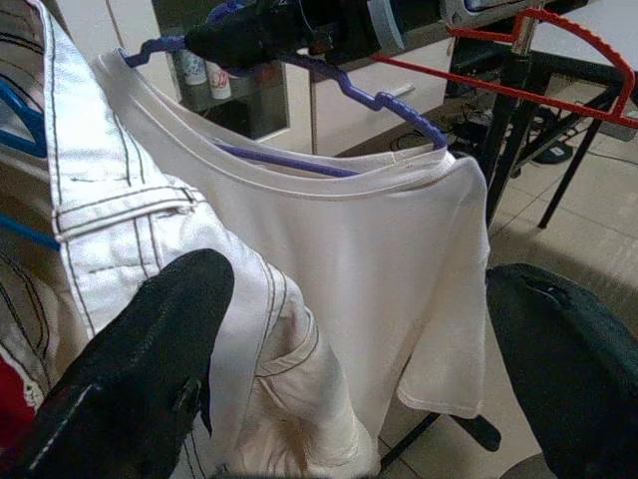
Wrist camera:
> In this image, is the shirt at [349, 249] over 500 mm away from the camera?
nope
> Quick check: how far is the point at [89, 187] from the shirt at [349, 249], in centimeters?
~22.3 cm
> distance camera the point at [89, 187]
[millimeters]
~133 mm
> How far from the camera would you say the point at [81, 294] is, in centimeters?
~12.0 cm
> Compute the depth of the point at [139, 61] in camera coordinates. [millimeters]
~274 mm
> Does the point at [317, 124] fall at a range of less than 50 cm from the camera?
nope
